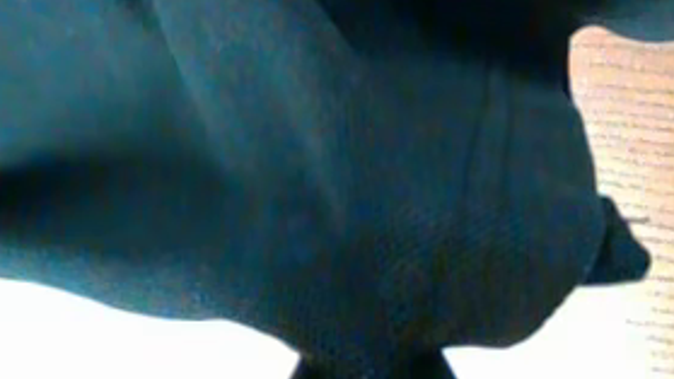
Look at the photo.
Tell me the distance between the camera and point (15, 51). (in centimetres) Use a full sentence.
By my estimate, point (15, 51) is 20.4 cm from the camera.
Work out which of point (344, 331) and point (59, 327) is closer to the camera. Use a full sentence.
The nearer to the camera, of point (344, 331) and point (59, 327), is point (344, 331).
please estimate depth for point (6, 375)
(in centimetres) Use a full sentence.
Seen from the camera, point (6, 375) lies at a depth of 30.7 cm.
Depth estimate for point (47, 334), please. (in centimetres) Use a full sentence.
Point (47, 334) appears at a camera distance of 29.8 cm.
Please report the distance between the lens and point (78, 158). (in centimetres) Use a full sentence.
Seen from the camera, point (78, 158) lies at a depth of 20.6 cm.
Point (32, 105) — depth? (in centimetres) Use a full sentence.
Measured from the camera, point (32, 105) is 20.7 cm away.
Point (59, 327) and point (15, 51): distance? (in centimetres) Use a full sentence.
Going straight from point (59, 327) to point (15, 51) covers 12.7 cm.
